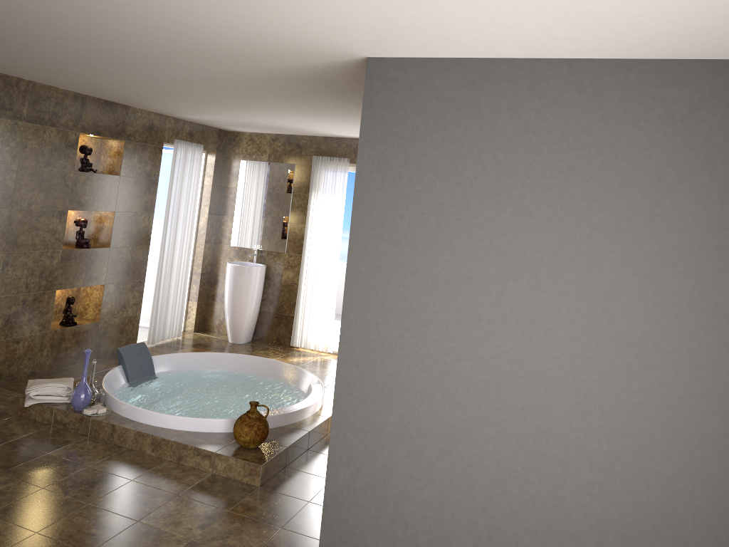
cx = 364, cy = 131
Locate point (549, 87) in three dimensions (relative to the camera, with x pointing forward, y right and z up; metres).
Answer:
(2.83, 0.85, 0.20)

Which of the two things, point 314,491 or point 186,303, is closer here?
point 314,491

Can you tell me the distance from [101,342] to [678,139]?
221 inches

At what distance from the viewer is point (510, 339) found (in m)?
2.74

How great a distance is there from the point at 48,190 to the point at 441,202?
13.1 feet

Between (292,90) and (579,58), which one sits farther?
(292,90)

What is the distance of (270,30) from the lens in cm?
285

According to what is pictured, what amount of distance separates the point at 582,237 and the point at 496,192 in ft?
1.37

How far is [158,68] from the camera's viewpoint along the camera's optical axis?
4.07 metres

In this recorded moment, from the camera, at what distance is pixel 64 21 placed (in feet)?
10.0

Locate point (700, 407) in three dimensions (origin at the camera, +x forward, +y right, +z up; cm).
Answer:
(245, 134, -110)

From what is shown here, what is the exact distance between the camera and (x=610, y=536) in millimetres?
2495

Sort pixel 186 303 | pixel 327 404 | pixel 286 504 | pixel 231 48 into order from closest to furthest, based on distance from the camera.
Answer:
1. pixel 231 48
2. pixel 286 504
3. pixel 327 404
4. pixel 186 303

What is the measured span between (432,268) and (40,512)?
2426mm

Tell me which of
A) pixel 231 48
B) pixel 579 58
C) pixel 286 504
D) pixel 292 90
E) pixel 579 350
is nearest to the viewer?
pixel 579 350

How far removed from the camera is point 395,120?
10.1ft

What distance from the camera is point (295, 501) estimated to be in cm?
358

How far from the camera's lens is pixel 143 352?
5408 millimetres

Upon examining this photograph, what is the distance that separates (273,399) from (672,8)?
4365 millimetres

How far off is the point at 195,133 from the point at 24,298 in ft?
8.69

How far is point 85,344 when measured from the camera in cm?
587

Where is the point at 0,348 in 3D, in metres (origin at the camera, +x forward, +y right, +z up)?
(5.02, -2.97, -1.77)
